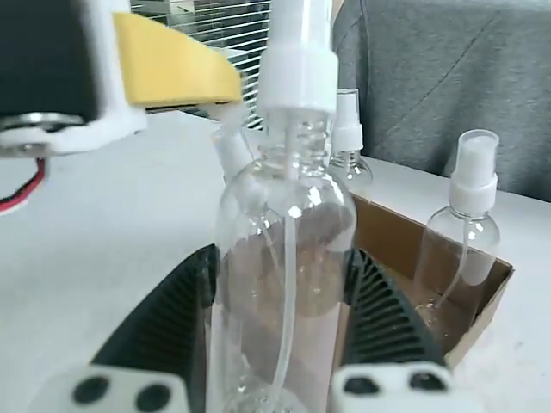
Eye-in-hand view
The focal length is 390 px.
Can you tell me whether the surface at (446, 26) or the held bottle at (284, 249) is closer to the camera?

The held bottle at (284, 249)

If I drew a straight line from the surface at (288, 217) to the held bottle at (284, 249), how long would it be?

Approx. 1.0 cm

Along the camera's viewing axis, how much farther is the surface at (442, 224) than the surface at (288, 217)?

Approx. 11.5 cm

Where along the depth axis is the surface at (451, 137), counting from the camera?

Approx. 44.9 cm

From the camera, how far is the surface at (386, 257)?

Approx. 33.8 cm

